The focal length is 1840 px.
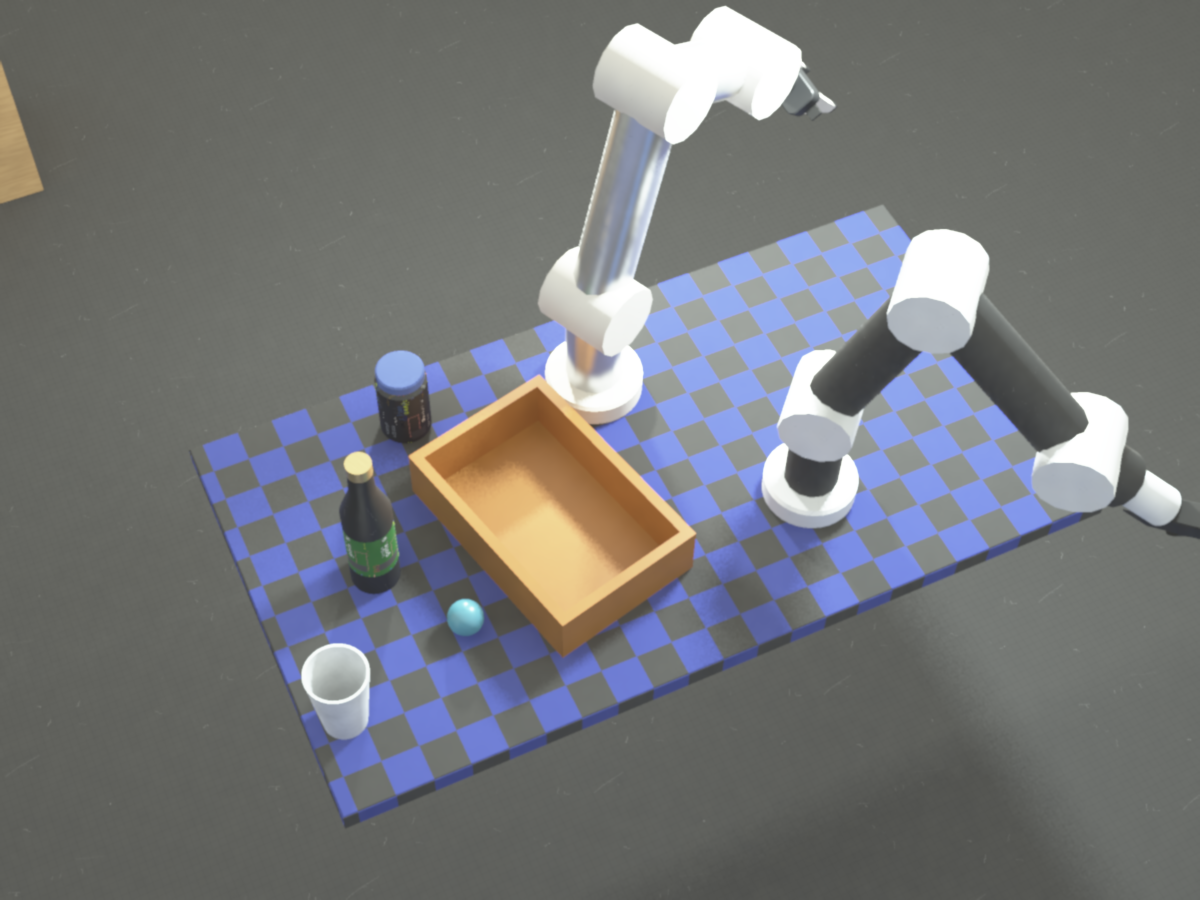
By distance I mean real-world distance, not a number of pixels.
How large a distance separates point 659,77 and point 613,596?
0.590 m

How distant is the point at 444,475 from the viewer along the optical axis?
7.482 feet

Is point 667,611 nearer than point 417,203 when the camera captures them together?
Yes

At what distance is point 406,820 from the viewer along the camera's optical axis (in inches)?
106.99

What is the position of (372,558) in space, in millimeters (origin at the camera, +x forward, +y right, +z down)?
(2130, -263, 125)

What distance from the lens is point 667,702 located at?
283.6 centimetres

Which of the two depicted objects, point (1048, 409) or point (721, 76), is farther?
point (721, 76)

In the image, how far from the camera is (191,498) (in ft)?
9.971

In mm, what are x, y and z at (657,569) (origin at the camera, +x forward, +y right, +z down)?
(2159, 67, 140)

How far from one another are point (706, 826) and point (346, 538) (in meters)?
0.879

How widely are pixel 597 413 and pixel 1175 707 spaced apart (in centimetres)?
112.4

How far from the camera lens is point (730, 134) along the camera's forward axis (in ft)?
11.610

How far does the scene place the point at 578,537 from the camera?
224.2 cm

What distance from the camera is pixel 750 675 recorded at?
2865 mm

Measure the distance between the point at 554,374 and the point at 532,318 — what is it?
93.6cm

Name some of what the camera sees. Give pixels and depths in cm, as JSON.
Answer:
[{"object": "ball", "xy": [465, 617], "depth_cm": 213.3}, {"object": "jar", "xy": [402, 397], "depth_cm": 224.2}]

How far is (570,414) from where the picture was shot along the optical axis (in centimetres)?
226.0

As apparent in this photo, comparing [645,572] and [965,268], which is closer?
[965,268]
